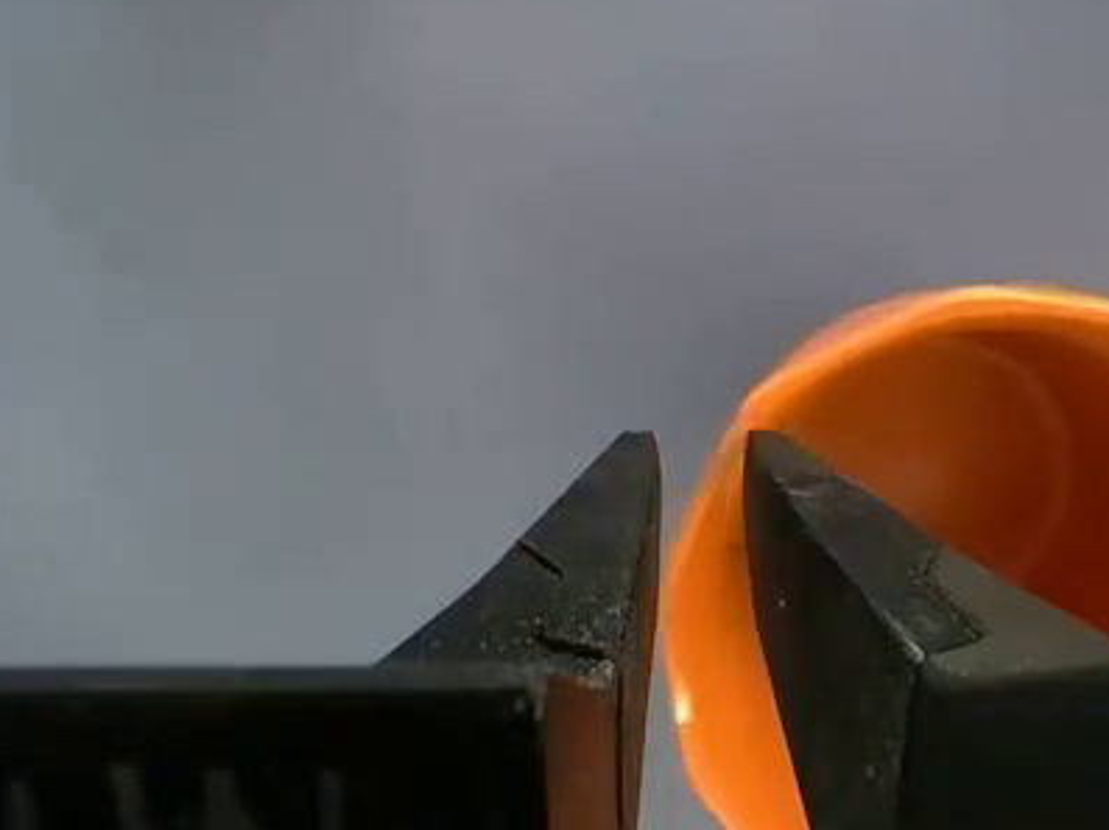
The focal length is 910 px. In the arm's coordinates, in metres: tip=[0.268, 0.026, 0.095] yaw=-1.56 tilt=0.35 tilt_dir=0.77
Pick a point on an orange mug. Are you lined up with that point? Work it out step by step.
Orange mug: at (1057, 523)
Going straight down, the gripper lands at: (790, 369)
Gap right in the picture ≈ 0.052 m
Gap up in the picture ≈ -0.024 m
Picture right, in the arm's axes = (cos(yaw), sin(yaw)) = (cos(-1.56), sin(-1.56)) = (0.011, -1.000)
Picture up, in the arm's axes = (-sin(yaw), cos(yaw)) = (1.000, 0.011)
Move = gap right · picture right + gap up · picture up = 0.052 · (0.011, -1.000) + (-0.024) · (1.000, 0.011) = (-0.023, -0.052) m
Goal = tip + move = (0.268, 0.026) + (-0.023, -0.052) = (0.245, -0.026) m
Distance to move = √((-0.023)² + (-0.052)²) = 0.057 m
Lined up (within 0.02 m)? 0.057 ≥ 0.02, so no
